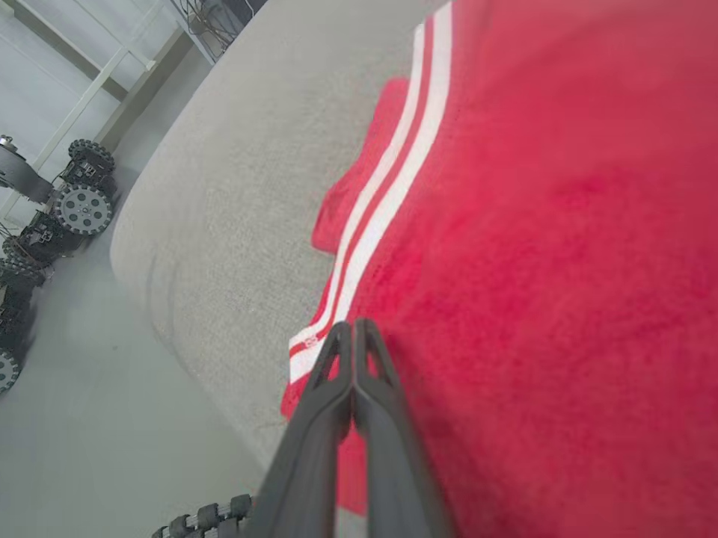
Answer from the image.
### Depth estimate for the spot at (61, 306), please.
That's 1.29m.

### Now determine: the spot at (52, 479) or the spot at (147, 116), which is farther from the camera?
That would be the spot at (147, 116).

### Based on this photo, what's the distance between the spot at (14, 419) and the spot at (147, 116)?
Straight line: 1.36m.

